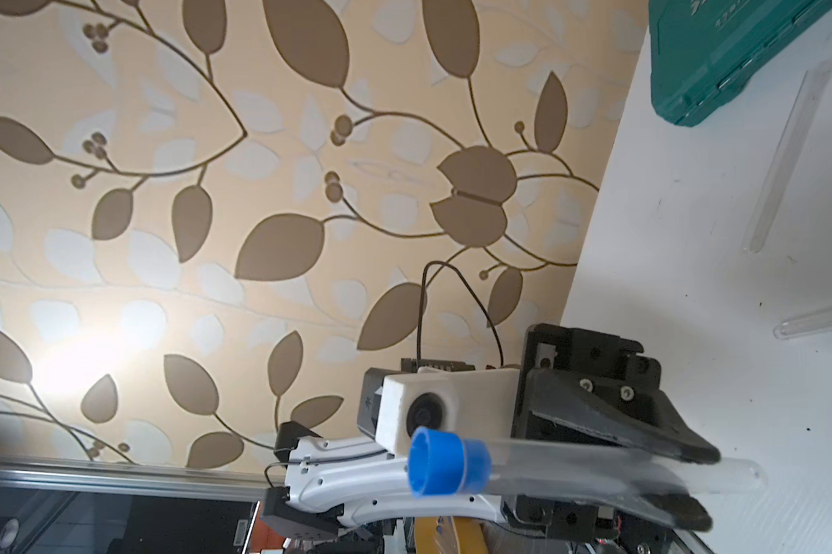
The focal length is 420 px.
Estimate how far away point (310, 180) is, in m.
0.642
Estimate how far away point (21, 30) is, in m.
0.535
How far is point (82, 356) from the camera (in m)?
0.677
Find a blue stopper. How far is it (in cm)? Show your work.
Location: (442, 464)
Edge pixels: (407, 461), (491, 461)
Size in pixels = 491 − 407 = 84 px
Actual size ≈ 2.4 cm
Depth = focal length × actual size ÷ size in pixels = 420 × 2.4 ÷ 84 = 12.0 cm
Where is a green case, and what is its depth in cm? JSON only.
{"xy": [736, 35], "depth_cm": 38.5}
